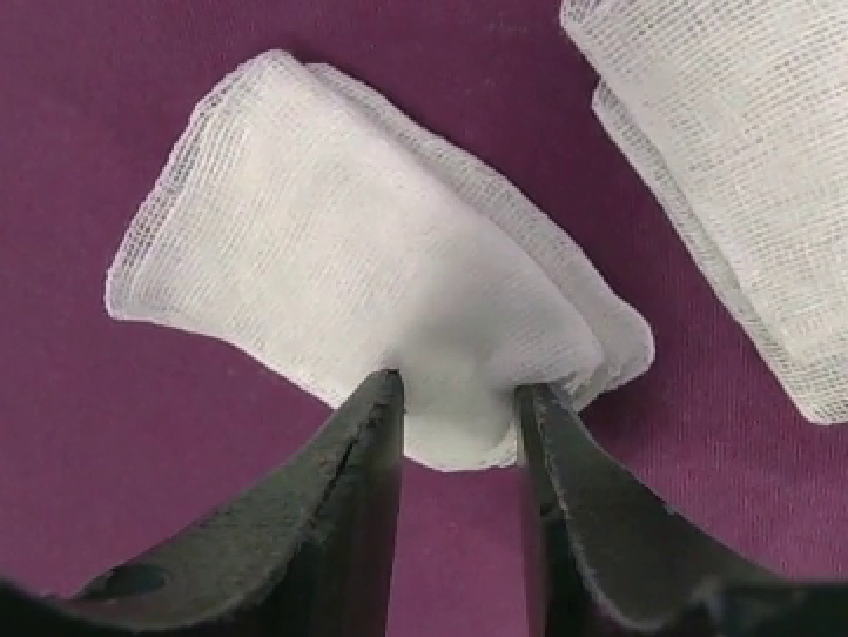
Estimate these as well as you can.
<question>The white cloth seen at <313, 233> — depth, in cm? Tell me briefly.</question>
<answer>Roughly 13.5 centimeters.</answer>
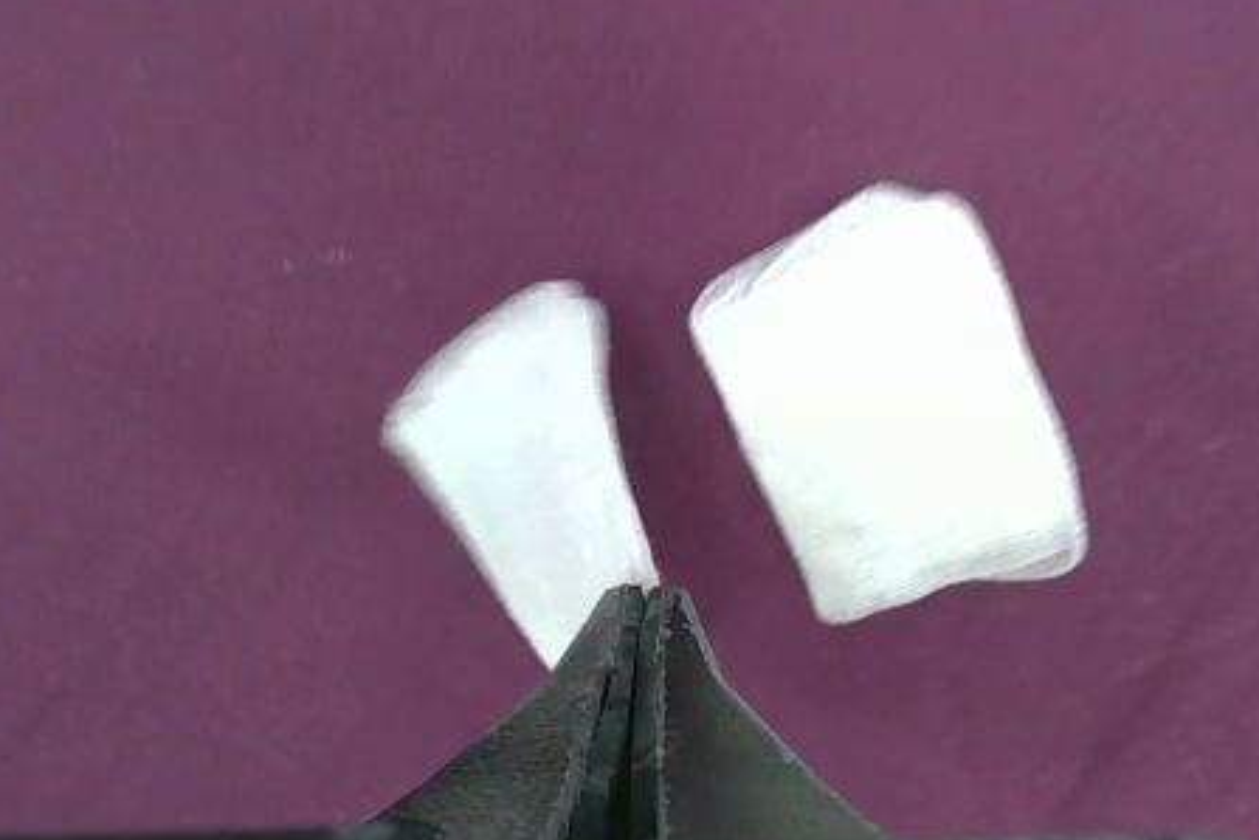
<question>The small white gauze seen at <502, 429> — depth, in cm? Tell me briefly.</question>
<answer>Roughly 19.3 centimeters.</answer>
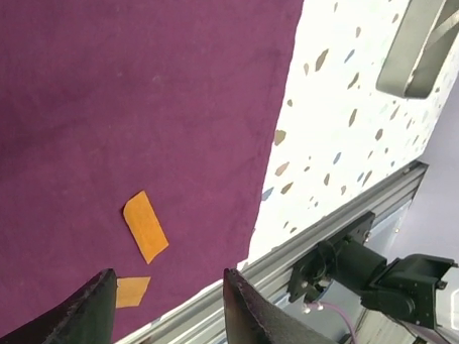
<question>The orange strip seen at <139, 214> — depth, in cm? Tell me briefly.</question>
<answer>Roughly 25.0 centimeters.</answer>
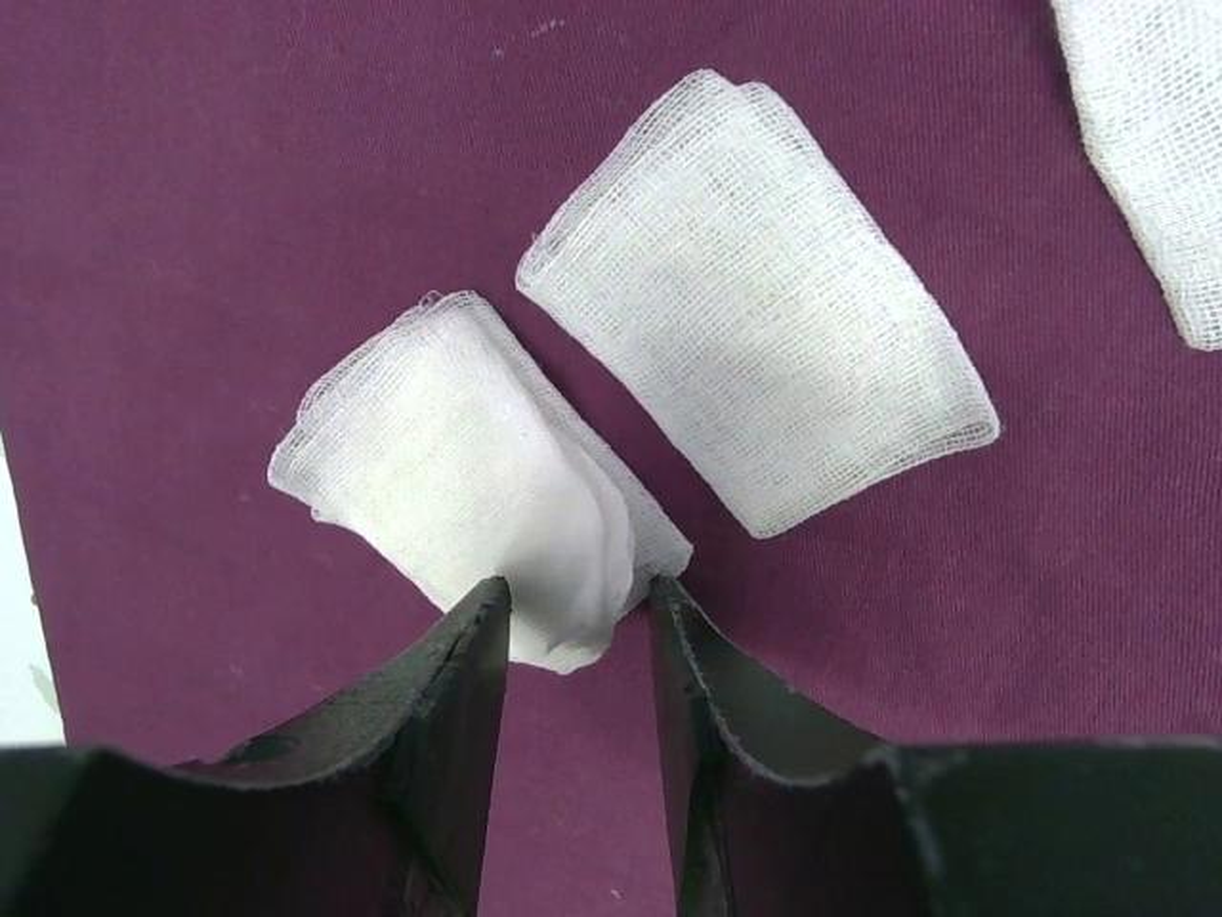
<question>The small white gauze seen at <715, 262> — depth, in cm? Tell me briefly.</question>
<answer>Roughly 11.9 centimeters.</answer>
